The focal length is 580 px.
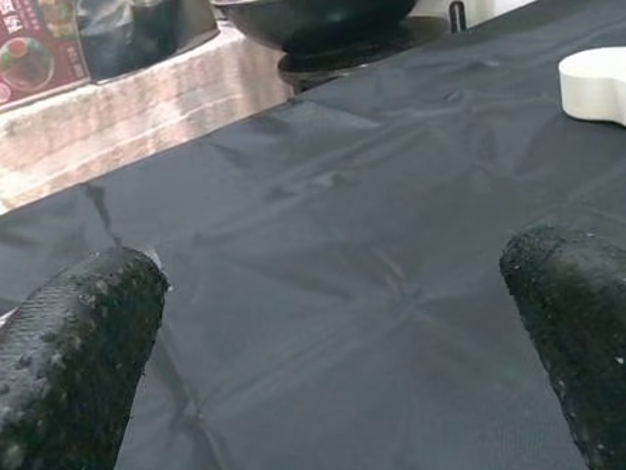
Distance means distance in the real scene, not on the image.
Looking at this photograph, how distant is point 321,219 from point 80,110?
73.2 cm

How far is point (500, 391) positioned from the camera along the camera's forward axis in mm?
234

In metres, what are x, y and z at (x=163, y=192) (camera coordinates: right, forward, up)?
(-0.127, 0.487, 0.037)

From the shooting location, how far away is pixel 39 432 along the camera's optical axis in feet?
0.200

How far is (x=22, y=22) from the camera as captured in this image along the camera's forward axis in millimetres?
910

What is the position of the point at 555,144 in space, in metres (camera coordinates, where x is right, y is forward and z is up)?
(0.166, 0.396, 0.063)

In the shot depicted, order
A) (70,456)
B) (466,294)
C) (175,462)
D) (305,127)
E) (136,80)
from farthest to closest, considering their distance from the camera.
(136,80)
(305,127)
(466,294)
(175,462)
(70,456)

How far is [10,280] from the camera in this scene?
1.362ft

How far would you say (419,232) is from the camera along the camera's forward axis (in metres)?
0.343

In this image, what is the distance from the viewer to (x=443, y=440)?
22.2cm

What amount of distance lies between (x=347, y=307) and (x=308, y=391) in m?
0.056

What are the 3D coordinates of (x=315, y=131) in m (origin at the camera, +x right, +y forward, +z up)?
(0.002, 0.521, 0.095)

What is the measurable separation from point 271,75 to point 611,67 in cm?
77.4

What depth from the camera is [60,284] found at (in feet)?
0.255

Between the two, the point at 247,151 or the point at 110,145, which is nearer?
the point at 247,151

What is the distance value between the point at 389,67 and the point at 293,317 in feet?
1.347

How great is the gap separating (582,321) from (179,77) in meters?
1.021

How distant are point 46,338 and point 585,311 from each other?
69mm

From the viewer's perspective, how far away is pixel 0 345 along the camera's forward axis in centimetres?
6.6

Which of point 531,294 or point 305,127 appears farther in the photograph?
point 305,127

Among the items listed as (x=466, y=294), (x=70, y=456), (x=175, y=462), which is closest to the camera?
(x=70, y=456)

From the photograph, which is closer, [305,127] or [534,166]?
[534,166]

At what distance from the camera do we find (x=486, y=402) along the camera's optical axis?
0.231m
